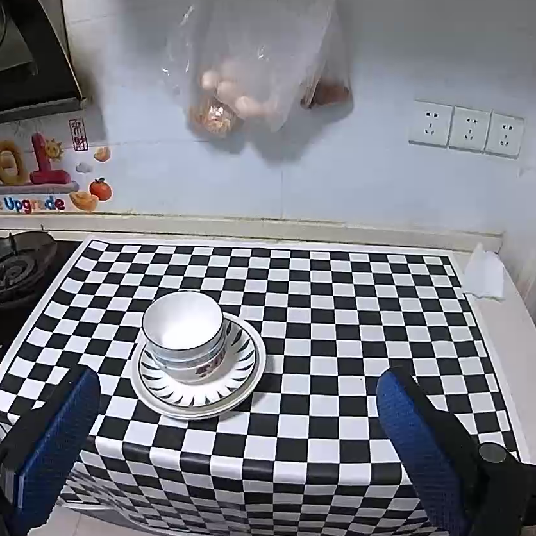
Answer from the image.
One statement says the plate near (184, 401) is right of the image centre; another says it is left. Which should be accepted, the first or the second?
=> the second
If you swept your gaze across the photo from one side edge to the other, which edge, left or right, should you start from to reach the plate near (184, 401) as late as possible?
=> right
